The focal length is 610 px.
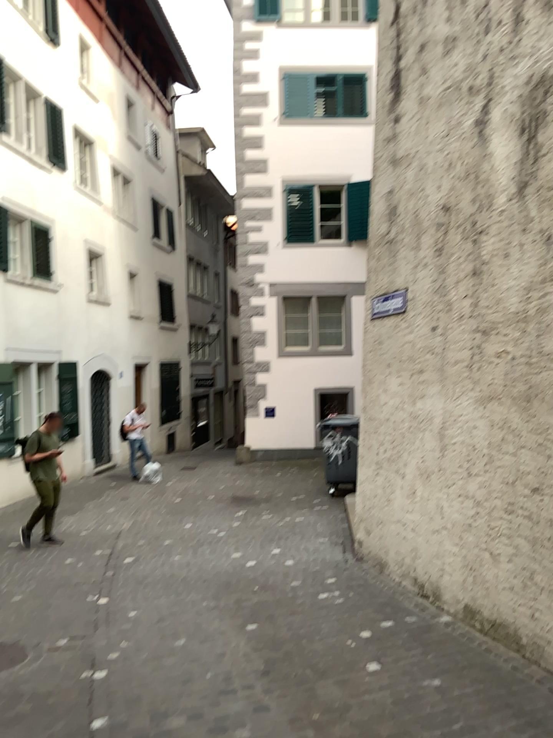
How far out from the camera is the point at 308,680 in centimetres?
378

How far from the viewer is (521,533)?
3.75 metres

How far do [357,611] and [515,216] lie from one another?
3.18 meters

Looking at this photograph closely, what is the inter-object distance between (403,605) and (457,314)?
2.33 metres

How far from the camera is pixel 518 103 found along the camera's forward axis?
3.90 metres

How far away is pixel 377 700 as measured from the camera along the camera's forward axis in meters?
3.44

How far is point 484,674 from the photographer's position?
11.9 ft

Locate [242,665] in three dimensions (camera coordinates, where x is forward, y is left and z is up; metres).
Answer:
(4.08, 0.24, -1.99)

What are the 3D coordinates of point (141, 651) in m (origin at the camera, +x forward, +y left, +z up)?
(4.45, 0.99, -2.06)

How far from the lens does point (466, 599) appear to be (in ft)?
14.3

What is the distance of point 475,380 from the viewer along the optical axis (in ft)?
14.2

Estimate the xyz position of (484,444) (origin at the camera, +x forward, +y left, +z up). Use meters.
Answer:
(4.18, -1.40, -0.52)

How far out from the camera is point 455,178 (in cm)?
472

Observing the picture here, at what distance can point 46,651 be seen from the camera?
4.54 m
